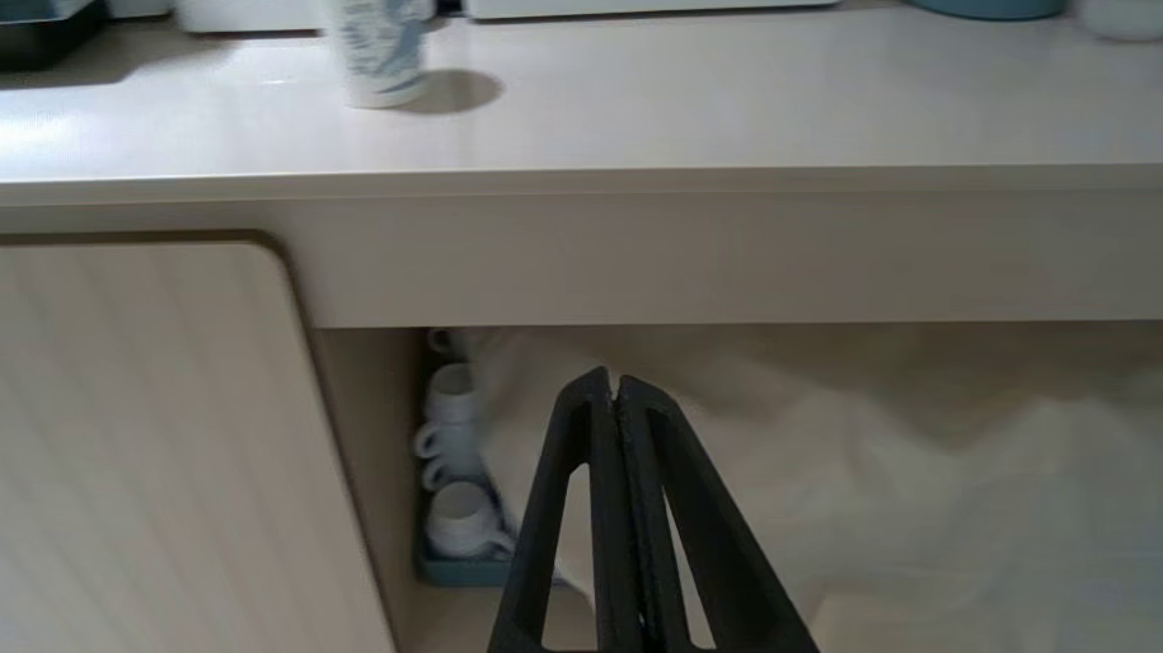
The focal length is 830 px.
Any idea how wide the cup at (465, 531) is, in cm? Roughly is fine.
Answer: ~8 centimeters
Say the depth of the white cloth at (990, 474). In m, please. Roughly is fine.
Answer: ~0.70 meters
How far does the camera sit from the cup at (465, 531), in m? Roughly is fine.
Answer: ~0.80 meters
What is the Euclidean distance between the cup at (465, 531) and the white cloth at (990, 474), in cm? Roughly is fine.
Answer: ~47 centimeters
